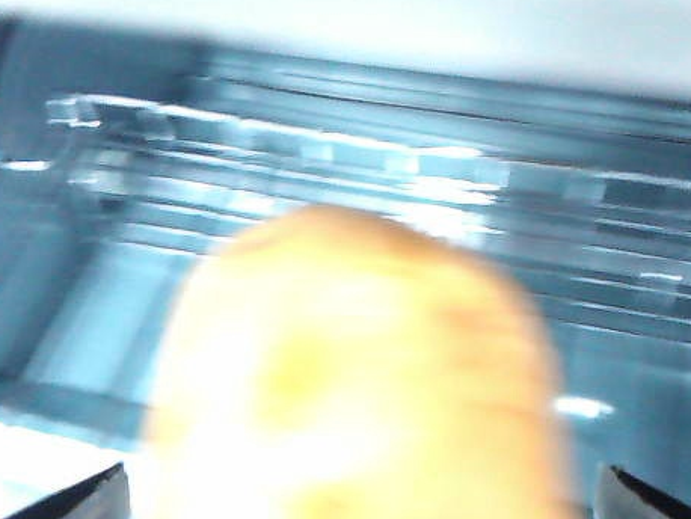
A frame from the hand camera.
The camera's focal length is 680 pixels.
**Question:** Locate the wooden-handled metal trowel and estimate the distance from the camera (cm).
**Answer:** wooden-handled metal trowel not found

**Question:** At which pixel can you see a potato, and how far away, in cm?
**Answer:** column 352, row 459, 8.4 centimeters

